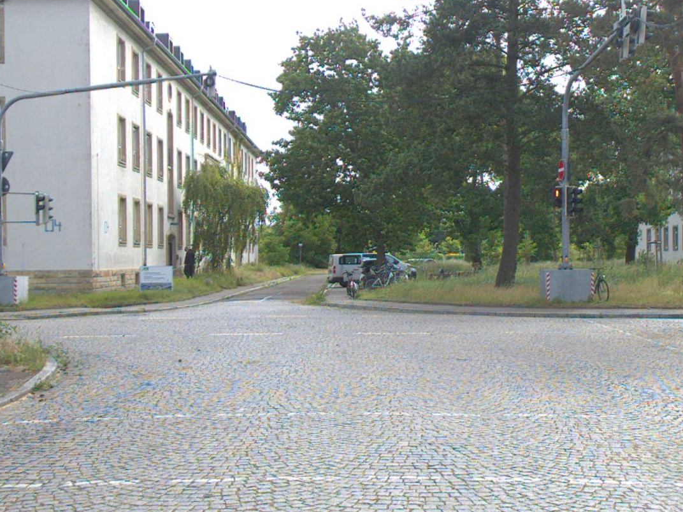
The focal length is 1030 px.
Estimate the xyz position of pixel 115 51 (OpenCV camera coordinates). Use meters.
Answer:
(-10.02, -8.64, 46.31)

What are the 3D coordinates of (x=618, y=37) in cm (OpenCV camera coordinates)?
(684, -512, 2502)

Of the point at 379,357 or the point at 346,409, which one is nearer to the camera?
the point at 346,409

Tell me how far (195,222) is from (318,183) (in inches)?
793

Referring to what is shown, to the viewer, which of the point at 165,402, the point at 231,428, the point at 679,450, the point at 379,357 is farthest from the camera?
the point at 379,357

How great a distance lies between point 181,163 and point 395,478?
2247 inches

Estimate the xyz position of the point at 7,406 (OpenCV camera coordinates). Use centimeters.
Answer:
(-366, 158, 1154)

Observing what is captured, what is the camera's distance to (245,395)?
11.4 meters

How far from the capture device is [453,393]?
456 inches

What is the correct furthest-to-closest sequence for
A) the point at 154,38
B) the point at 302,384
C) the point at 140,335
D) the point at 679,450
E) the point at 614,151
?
the point at 154,38 > the point at 614,151 > the point at 140,335 > the point at 302,384 > the point at 679,450

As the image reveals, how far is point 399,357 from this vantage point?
15805 mm

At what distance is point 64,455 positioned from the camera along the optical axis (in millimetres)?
8363

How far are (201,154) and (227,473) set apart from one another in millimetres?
64109

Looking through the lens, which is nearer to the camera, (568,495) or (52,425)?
(568,495)

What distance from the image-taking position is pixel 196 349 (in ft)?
58.2

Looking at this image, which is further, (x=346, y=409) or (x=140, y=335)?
(x=140, y=335)

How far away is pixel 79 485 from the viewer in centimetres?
718

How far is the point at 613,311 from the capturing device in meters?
28.1

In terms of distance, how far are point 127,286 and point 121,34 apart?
36.0ft

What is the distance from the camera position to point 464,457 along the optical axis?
25.6 ft

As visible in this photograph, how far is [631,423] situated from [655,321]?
48.7 feet

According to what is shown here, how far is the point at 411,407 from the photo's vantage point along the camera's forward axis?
1050cm

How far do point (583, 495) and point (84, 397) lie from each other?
696cm
